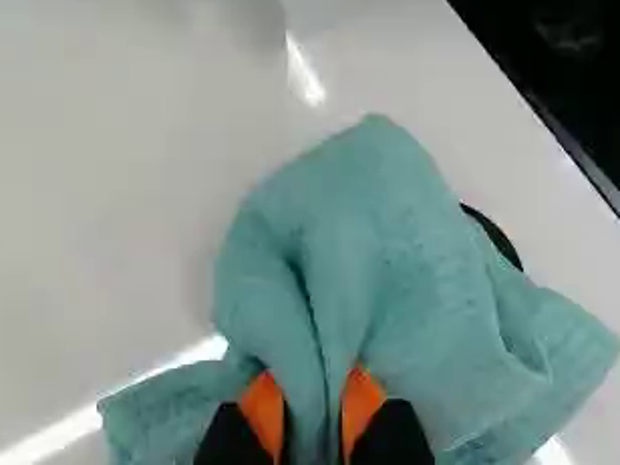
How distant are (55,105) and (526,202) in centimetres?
23.6

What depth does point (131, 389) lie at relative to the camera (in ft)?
0.625

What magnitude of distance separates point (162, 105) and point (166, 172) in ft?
0.120

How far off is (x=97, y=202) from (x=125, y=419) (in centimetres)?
10.5

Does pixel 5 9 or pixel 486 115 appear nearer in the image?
pixel 486 115

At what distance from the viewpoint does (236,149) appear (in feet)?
0.796

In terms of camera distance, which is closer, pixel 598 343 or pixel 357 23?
pixel 598 343

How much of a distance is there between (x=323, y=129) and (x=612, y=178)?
0.526 feet

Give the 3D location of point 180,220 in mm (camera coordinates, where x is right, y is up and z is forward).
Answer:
(-61, 5, 229)

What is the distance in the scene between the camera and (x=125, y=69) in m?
0.259

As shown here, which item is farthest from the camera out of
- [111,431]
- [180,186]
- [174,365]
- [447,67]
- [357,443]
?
[447,67]

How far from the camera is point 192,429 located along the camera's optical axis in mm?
182

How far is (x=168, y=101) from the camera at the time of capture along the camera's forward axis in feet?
0.828

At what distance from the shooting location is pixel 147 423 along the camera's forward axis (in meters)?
0.184

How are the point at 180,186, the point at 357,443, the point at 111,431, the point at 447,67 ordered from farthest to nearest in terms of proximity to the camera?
1. the point at 447,67
2. the point at 180,186
3. the point at 111,431
4. the point at 357,443

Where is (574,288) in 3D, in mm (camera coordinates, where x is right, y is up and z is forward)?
(121, -26, 218)

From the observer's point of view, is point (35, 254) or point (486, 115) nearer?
point (35, 254)

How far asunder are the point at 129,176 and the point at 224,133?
0.050m

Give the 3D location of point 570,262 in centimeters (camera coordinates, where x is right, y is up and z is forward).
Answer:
(12.0, -1.4, 22.2)

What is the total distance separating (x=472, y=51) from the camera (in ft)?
0.863

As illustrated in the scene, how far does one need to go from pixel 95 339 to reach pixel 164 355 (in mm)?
32

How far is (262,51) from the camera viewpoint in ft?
0.861

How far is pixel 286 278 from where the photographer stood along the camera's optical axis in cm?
16.1
